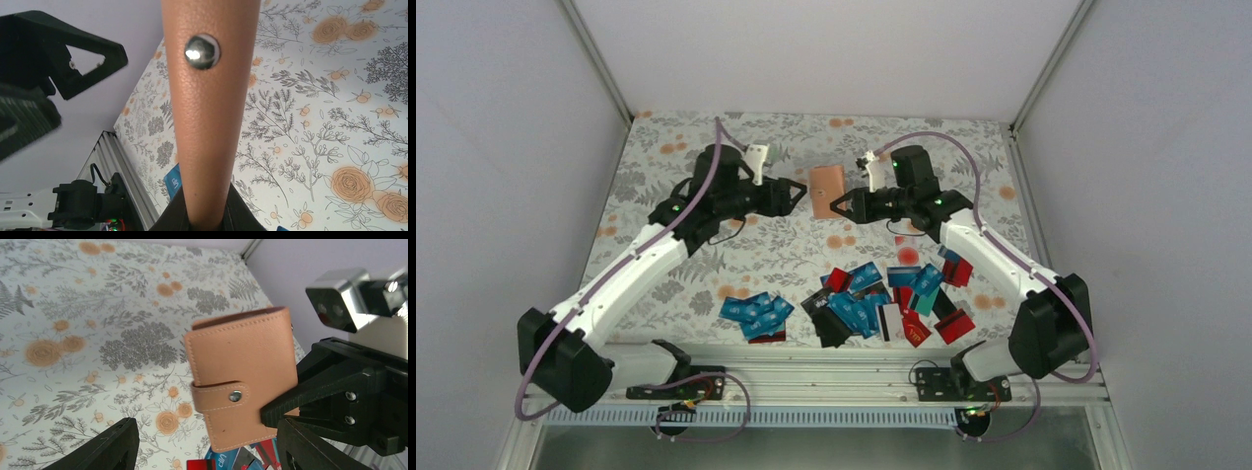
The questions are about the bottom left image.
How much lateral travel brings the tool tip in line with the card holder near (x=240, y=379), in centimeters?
2.4 centimeters right
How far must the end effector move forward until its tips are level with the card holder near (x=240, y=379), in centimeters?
about 6.0 centimeters
